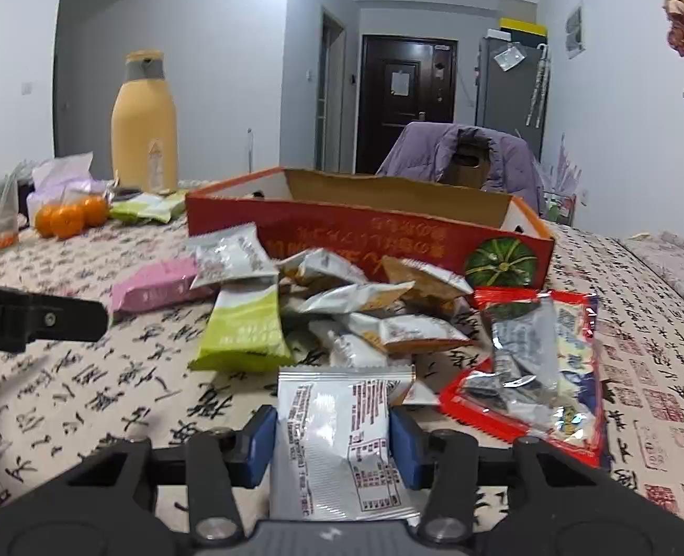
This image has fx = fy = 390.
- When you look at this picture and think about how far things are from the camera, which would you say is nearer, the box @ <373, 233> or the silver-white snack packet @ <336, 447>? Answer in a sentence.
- The silver-white snack packet is closer.
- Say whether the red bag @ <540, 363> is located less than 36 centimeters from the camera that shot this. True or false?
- True.
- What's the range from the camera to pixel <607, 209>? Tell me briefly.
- Looks like 141 centimeters.
